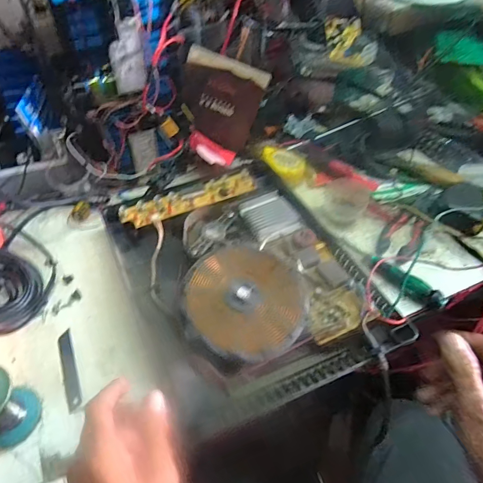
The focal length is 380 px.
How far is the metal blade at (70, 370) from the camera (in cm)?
44.7
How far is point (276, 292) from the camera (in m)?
0.459
